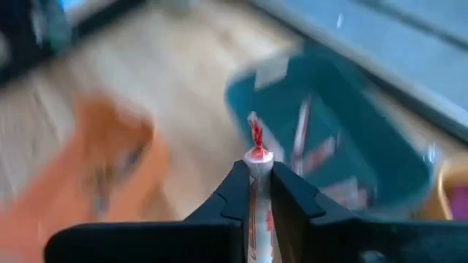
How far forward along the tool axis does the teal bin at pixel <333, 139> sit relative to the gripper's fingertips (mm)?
about 195 mm

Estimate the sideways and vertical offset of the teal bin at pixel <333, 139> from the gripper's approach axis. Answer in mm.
right by 113 mm, down by 63 mm

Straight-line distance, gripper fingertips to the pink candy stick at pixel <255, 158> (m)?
about 0.015 m

